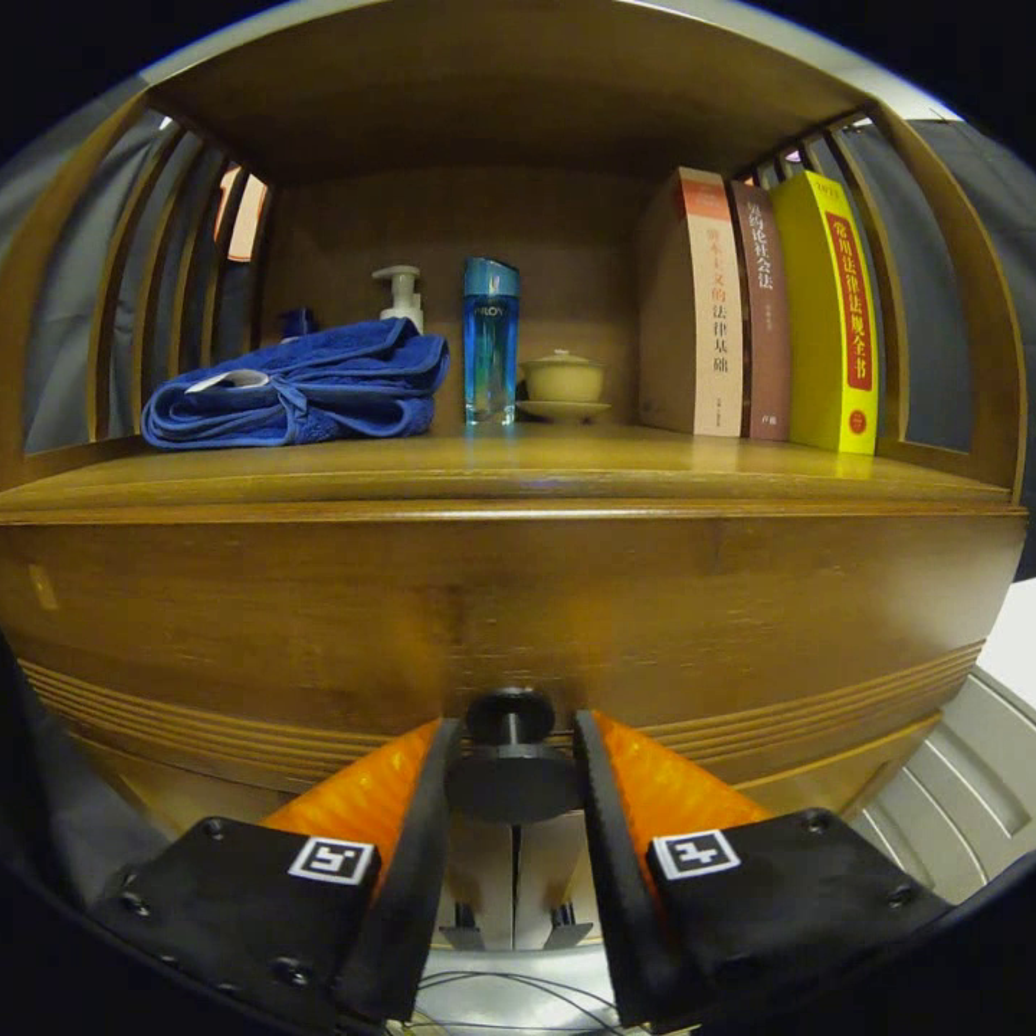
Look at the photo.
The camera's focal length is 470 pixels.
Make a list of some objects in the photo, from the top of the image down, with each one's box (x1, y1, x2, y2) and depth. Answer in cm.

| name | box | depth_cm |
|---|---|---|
| yellow book | [770, 171, 879, 455] | 24.0 |
| dark brown book | [730, 181, 793, 442] | 31.4 |
| blue bottle | [462, 258, 519, 426] | 38.4 |
| white pump bottle | [373, 265, 424, 334] | 40.5 |
| blue towel | [141, 317, 447, 450] | 23.6 |
| ceramic lidded cup | [519, 350, 606, 403] | 38.8 |

